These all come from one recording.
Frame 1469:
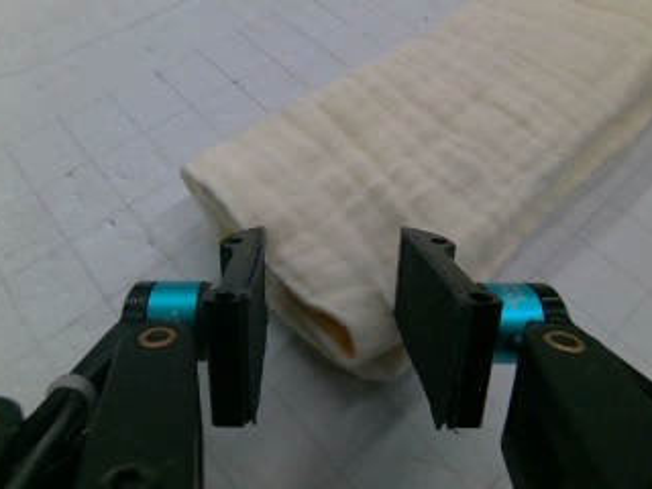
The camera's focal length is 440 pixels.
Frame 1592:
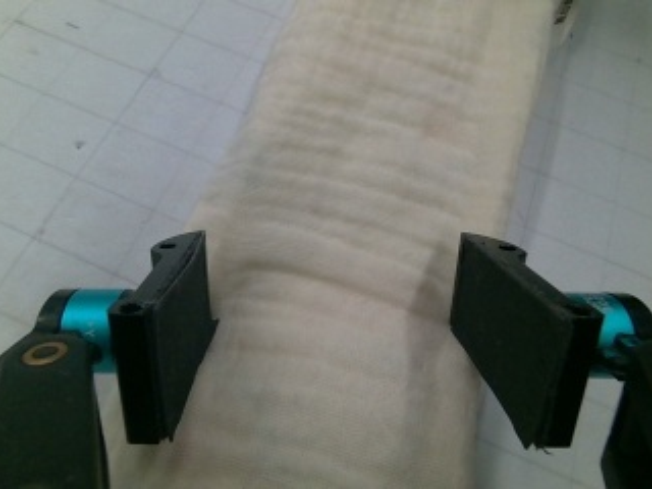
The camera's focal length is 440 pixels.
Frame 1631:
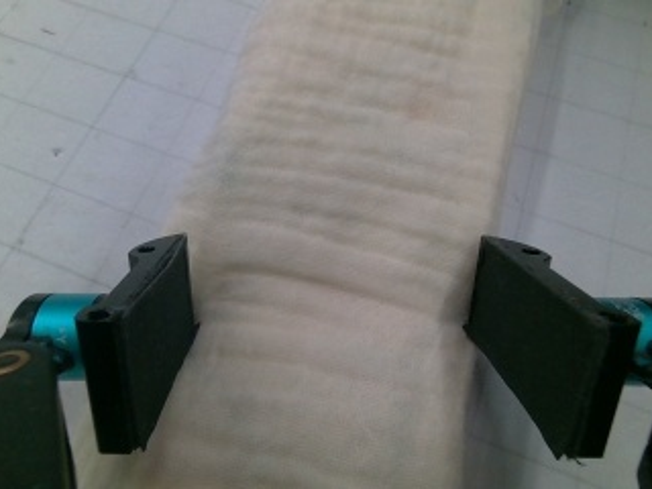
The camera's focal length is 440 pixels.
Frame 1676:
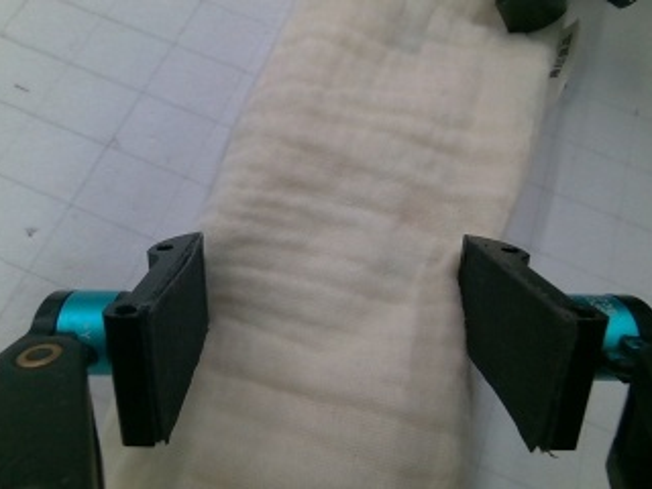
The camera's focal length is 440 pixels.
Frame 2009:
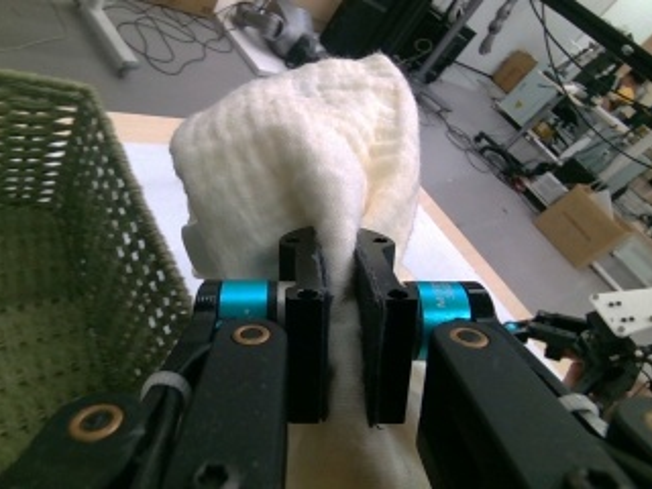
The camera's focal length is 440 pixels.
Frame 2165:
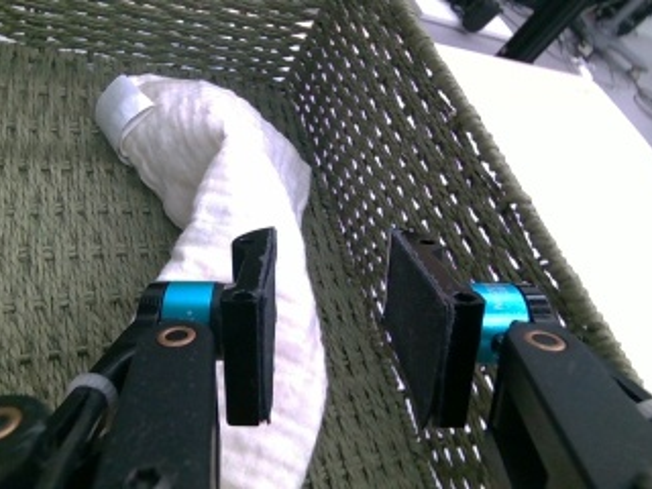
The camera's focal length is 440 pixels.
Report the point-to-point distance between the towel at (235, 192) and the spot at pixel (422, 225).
About 9.4 centimeters apart.

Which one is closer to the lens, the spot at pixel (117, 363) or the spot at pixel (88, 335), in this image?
The spot at pixel (117, 363) is closer to the camera.

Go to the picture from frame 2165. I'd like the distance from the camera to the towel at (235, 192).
It's roughly 18.0 centimeters from the lens.

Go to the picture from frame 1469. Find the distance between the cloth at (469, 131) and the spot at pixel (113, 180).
About 11.6 centimeters, straight-line.

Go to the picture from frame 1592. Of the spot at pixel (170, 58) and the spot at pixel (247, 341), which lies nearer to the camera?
That's the spot at pixel (247, 341).

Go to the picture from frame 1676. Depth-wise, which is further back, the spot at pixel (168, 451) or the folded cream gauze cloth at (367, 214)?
My answer is the folded cream gauze cloth at (367, 214).

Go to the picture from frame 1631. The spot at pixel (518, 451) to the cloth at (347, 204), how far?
I'd say 6.7 centimeters.

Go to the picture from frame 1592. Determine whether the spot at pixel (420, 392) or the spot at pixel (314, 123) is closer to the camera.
The spot at pixel (420, 392).

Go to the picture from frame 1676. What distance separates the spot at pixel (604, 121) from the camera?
It's 15.0 centimeters away.

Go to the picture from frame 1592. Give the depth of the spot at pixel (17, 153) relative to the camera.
I'd estimate 11.5 centimeters.

